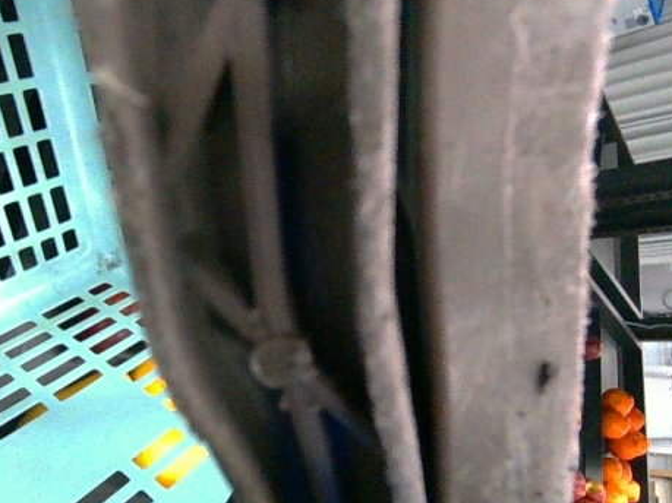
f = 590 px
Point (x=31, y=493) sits 22.7 cm from the camera.
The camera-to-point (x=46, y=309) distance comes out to 31.9 cm.
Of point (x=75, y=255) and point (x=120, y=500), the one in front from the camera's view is point (x=120, y=500).
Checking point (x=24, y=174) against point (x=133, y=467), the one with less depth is point (x=133, y=467).
